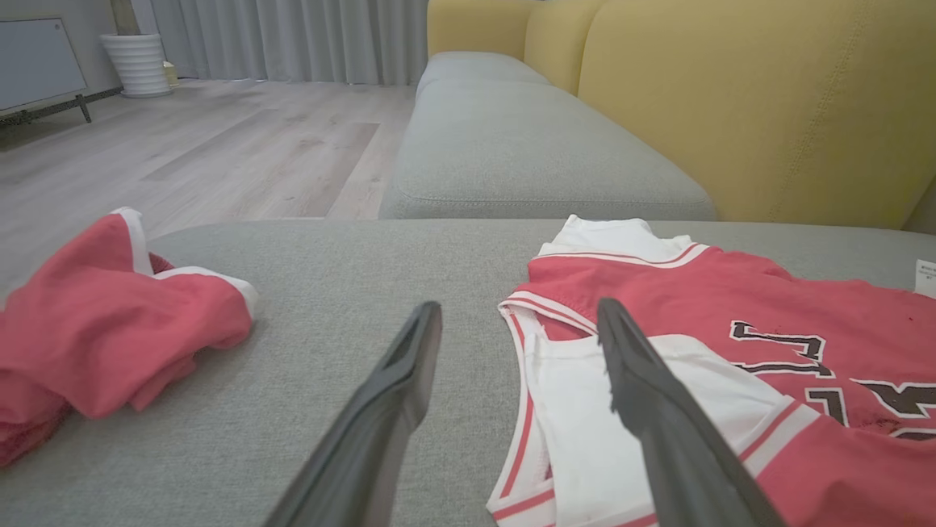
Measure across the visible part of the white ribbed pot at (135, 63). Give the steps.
Actual size ≈ 28.1 cm
Edges: (115, 68), (163, 58)
Size in the image = √((163 − 115)² + (68 − 58)²) = 49 px
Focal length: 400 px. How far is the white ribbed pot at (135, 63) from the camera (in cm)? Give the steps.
Distance from the camera = focal length × actual size / size in the image = 400 × 28.1 / 49 = 229.4 cm
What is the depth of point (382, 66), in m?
3.297
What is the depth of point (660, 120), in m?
0.922
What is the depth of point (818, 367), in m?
0.234
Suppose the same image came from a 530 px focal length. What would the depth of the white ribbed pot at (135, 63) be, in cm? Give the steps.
Distance from the camera = focal length × actual size / size in the image = 530 × 28.1 / 49 = 303.9 cm
